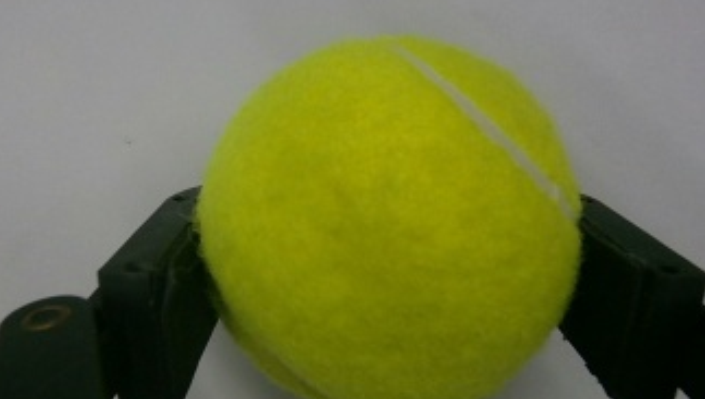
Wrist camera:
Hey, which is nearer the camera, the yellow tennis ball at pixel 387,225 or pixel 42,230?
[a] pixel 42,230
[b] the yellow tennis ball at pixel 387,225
[b]
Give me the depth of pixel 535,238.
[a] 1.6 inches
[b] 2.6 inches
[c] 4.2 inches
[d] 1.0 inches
[b]
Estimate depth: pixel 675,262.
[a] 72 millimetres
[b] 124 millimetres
[a]
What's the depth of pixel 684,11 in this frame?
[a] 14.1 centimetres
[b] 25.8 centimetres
[a]
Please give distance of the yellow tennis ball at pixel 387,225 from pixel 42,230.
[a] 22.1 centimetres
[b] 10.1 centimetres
[b]
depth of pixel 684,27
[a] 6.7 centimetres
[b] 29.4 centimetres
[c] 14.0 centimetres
[c]
